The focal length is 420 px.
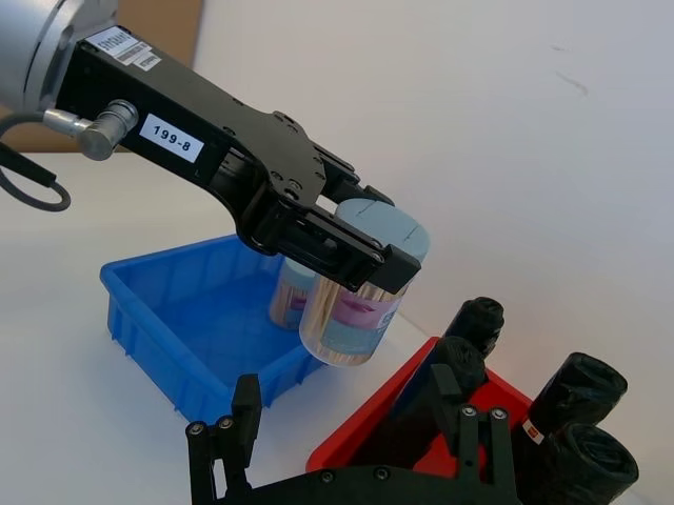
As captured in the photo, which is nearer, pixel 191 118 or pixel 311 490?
pixel 311 490

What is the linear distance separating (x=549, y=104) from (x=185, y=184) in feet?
1.78

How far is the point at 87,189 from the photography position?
23.08 inches

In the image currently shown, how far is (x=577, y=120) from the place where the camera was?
1.404 feet

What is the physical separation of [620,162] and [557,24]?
15.6 centimetres

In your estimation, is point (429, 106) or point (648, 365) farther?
point (429, 106)

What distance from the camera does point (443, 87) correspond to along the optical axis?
501mm

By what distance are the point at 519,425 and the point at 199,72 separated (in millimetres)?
738

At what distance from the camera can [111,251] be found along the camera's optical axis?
0.49 meters

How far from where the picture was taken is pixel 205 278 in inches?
18.59

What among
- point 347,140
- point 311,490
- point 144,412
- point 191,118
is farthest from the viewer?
point 347,140

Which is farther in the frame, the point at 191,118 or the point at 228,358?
the point at 228,358

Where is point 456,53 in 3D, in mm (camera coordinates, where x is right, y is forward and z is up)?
(142, 483, 235)

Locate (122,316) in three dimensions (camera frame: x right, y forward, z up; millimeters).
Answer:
(-187, 363, -56)

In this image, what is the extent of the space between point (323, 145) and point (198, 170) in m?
0.49

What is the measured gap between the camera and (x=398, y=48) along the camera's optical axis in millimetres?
523

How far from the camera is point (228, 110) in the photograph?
0.535 ft

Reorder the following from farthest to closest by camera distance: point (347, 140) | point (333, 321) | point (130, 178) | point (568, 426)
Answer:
point (130, 178) → point (347, 140) → point (568, 426) → point (333, 321)

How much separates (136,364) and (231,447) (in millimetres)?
286

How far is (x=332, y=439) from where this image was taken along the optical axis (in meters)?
0.30

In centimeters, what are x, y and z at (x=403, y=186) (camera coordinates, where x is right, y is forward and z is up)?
(9.3, 55.9, 8.9)

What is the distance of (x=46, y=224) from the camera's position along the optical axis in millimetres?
494

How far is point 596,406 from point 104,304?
45.5 cm
